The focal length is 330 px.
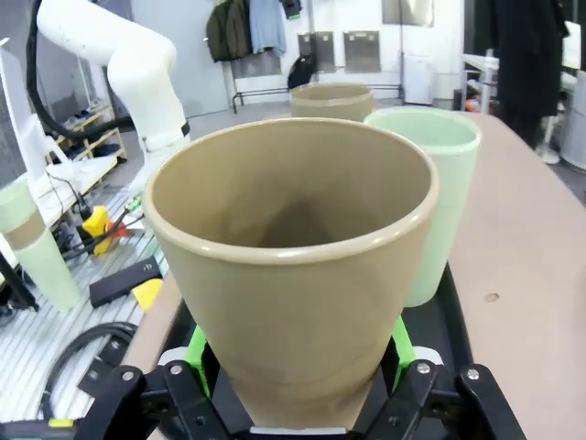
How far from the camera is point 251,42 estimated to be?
3.413 m

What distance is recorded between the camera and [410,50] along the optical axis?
333.1 cm

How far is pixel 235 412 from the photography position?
0.740 feet

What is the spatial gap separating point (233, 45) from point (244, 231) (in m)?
3.896

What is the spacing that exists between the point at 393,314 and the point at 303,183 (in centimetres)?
6.4

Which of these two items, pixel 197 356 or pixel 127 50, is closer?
pixel 197 356

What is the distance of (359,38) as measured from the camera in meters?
3.343

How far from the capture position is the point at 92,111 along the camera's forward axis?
265.6 centimetres

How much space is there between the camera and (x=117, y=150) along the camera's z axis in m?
2.961

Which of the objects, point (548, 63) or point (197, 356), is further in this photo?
point (548, 63)

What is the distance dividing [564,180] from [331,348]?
2996 mm

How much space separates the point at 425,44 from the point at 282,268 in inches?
163.42

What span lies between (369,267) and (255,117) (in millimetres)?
3819

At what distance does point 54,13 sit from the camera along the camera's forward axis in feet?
1.383

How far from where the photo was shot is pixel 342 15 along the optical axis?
10.505 feet

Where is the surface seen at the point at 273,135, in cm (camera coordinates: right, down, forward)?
(-0.8, -3.5, 11.9)

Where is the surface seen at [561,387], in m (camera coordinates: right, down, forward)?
(0.228, 0.134, 0.192)

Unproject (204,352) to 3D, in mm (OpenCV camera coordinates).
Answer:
(-32, 44, 110)

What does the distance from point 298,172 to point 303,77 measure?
387.5 centimetres

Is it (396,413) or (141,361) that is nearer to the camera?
(396,413)

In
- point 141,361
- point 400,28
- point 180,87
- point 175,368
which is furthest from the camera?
point 180,87

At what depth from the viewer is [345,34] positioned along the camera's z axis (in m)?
3.338

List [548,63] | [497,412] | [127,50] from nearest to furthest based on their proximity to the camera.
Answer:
[497,412] → [127,50] → [548,63]
